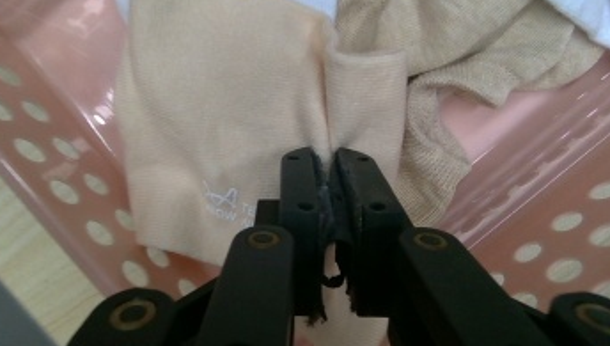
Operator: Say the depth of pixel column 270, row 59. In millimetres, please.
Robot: ~102mm.
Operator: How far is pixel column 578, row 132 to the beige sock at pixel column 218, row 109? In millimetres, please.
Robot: ~127mm.
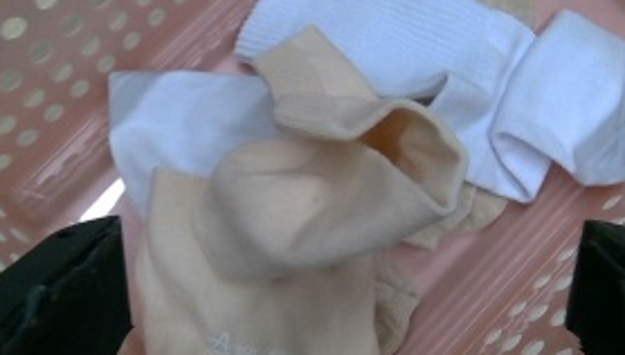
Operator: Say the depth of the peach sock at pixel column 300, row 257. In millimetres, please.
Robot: ~136mm.
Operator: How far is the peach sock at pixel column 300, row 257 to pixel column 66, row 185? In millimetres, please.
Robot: ~136mm.
